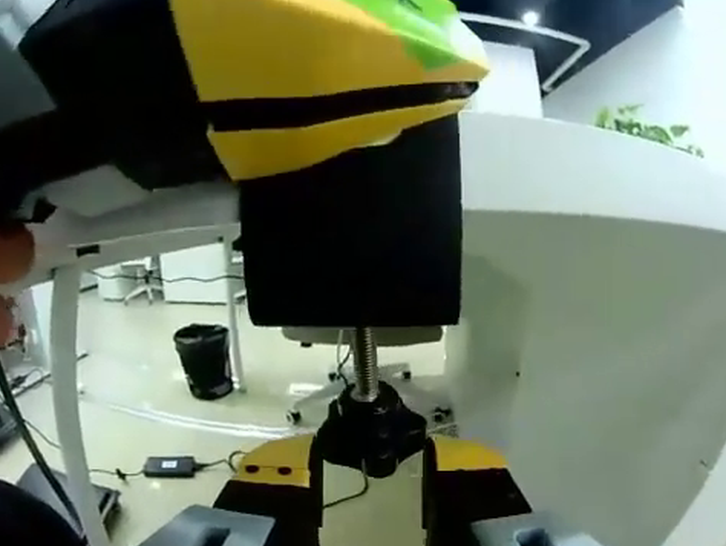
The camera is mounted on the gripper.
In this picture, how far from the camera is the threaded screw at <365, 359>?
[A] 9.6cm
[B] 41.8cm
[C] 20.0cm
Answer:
A
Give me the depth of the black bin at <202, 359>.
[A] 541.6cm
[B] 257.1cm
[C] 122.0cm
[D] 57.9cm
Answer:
C
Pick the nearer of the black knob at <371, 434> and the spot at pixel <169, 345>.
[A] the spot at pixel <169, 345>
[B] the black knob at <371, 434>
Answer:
B
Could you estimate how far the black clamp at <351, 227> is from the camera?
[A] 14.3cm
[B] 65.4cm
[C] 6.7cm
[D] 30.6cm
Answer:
C
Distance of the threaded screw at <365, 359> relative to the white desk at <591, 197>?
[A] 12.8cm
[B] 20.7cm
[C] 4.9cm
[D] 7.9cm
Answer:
D
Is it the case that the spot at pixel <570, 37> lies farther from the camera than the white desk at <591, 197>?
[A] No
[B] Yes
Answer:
B
